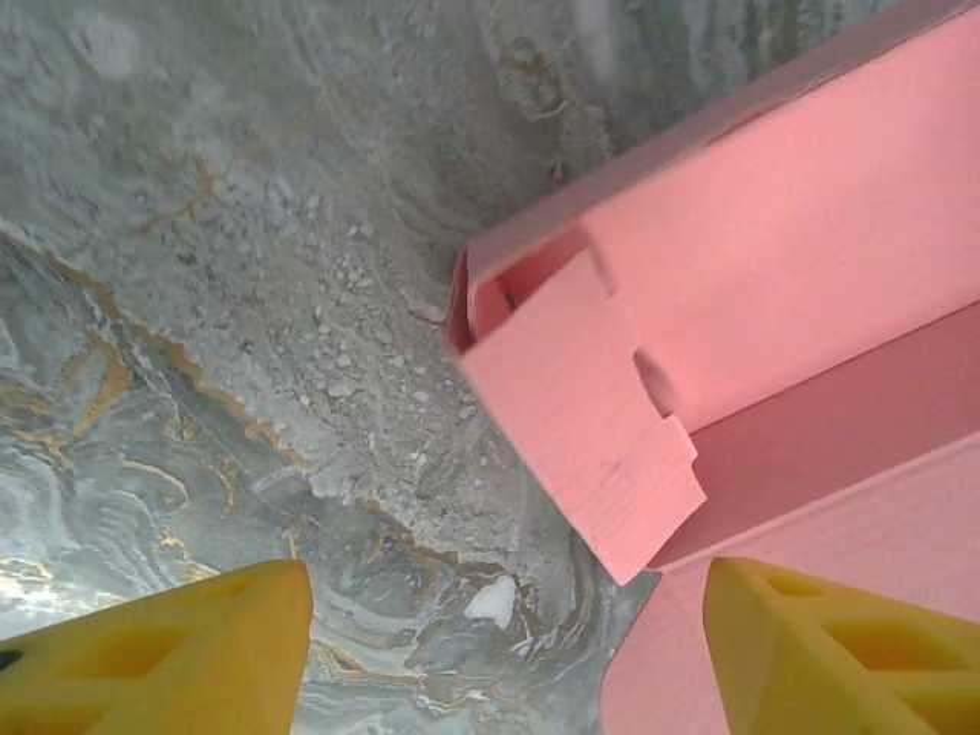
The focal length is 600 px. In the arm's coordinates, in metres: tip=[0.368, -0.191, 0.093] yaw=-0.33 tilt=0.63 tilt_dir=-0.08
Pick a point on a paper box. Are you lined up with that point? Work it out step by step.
Paper box: pixel (793, 228)
Spot straight below the gripper: (335, 435)
Error right in the image ≈ 0.114 m
Error up in the image ≈ 0.049 m
Image right, in the arm's axes = (cos(yaw), sin(yaw)) = (cos(-0.33), sin(-0.33)) = (0.946, -0.324)
Image up, in the arm's axes = (-sin(yaw), cos(yaw)) = (0.324, 0.946)
Move = error right × image right + error up × image up = 0.114 × (0.946, -0.324) + 0.049 × (0.324, 0.946) = (0.124, 0.009) m
Target = tip + move = (0.368, -0.191) + (0.124, 0.009) = (0.492, -0.182) m
Distance to move = √(0.124² + 0.009²) = 0.124 m
Lined up (within 0.02 m)? 0.124 ≥ 0.02, so no
